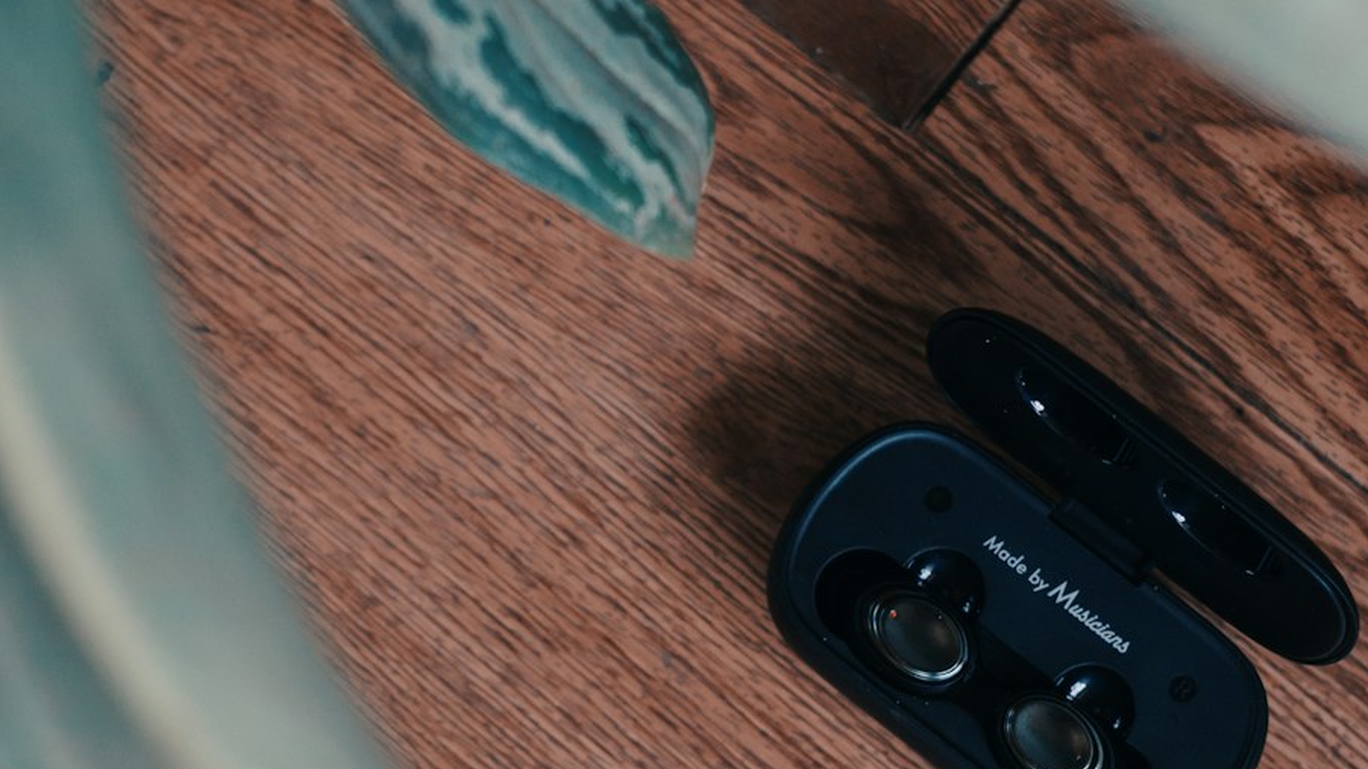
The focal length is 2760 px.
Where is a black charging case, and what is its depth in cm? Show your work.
Position in the image: (1056, 601)
Edges: (856, 446), (1256, 760)
Apparent size = √((1256 - 856)² + (760 - 446)²) = 509 px
Physical size ≈ 7.7 cm
Depth = focal length × physical size / apparent size = 2760 × 7.7 / 509 = 41.8 cm
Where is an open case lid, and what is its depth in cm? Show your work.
Position in the image: (1144, 486)
Edges: (939, 322), (1349, 645)
Apparent size = √((1349 - 939)² + (645 - 322)²) = 522 px
Physical size ≈ 7.7 cm
Depth = focal length × physical size / apparent size = 2760 × 7.7 / 522 = 40.7 cm
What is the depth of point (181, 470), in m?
0.197
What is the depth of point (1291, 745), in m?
0.420
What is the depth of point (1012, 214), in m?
0.418
